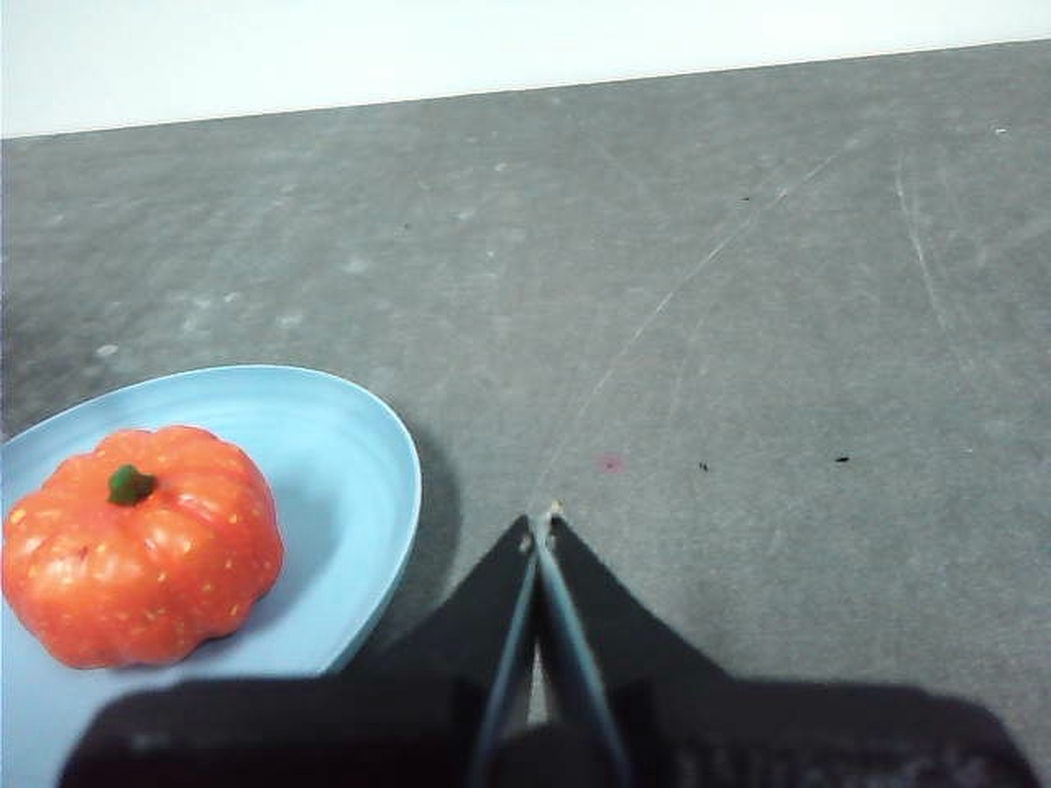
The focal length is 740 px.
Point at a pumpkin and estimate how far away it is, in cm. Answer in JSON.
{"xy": [140, 544], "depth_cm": 21.6}
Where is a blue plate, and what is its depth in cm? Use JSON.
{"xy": [353, 445], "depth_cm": 31.2}
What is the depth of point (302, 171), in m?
0.60
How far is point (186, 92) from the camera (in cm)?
74.7
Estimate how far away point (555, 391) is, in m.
0.34
